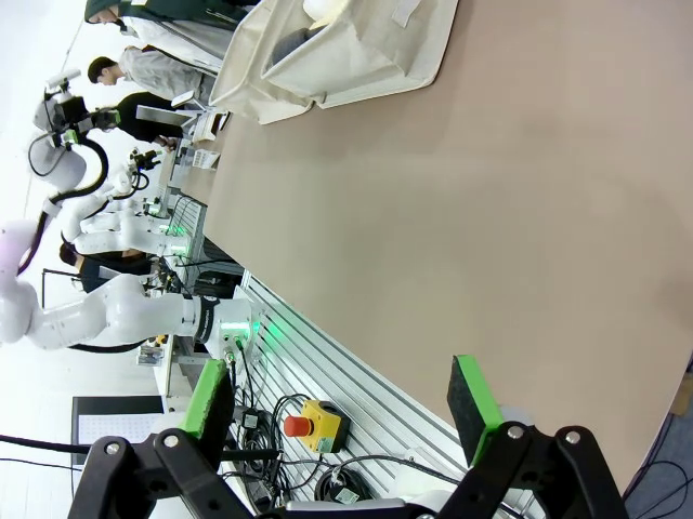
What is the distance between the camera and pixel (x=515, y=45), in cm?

about 32 centimetres

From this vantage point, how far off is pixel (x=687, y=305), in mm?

about 178 millimetres

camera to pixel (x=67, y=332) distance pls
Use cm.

about 77 centimetres

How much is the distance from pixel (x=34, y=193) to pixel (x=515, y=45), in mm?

about 5521 millimetres

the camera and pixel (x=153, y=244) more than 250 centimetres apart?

no

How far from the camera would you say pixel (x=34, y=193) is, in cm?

about 383 centimetres

